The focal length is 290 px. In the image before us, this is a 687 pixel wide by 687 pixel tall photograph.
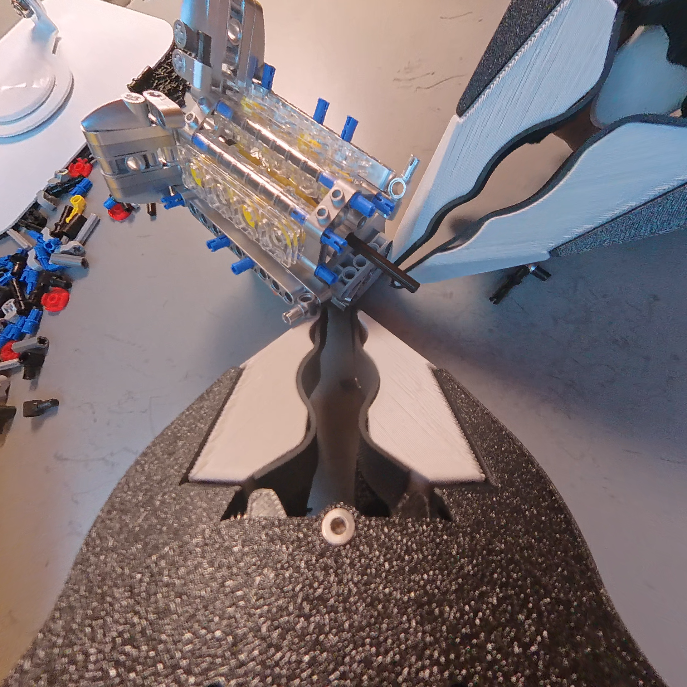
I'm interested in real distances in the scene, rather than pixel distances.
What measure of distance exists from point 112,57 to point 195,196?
0.228m

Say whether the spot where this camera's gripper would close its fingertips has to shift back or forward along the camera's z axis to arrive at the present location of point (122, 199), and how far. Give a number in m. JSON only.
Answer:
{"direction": "back", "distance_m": 0.032}

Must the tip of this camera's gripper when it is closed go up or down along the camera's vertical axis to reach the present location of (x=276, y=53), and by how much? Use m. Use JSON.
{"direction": "up", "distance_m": 0.205}

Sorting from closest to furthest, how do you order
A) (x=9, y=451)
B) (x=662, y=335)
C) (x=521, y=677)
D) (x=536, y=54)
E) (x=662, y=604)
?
(x=521, y=677) → (x=536, y=54) → (x=662, y=604) → (x=662, y=335) → (x=9, y=451)

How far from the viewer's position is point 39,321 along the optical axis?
18.1 centimetres

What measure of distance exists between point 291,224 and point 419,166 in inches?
4.65

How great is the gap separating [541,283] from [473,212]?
0.180 ft

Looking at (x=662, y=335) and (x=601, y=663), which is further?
(x=662, y=335)

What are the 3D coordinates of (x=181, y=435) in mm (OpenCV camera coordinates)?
(-41, 23, 73)

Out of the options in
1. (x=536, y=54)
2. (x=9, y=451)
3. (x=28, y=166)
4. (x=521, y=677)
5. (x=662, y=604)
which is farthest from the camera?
(x=28, y=166)

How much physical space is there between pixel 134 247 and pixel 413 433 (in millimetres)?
210

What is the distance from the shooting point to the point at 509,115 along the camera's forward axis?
0.097 m

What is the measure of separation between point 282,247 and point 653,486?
0.185 metres

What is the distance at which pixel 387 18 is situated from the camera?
0.214m

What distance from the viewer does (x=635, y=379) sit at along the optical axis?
135 mm

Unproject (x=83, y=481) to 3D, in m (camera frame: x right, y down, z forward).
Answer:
(-0.138, 0.073, 0.153)

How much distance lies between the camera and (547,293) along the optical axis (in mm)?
150

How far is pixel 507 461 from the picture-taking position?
0.068m

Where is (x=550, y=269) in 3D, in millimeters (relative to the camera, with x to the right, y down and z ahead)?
(110, -39, 153)

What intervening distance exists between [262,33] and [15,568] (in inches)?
10.88

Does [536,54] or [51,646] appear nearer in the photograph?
[51,646]

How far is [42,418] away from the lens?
0.540 ft

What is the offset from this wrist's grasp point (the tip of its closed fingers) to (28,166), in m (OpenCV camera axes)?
(-0.232, -0.116, 0.059)

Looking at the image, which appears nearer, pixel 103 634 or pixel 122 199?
pixel 103 634

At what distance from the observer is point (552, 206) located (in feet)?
0.326

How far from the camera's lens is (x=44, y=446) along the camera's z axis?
0.160m

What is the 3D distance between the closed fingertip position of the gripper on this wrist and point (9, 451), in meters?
0.202
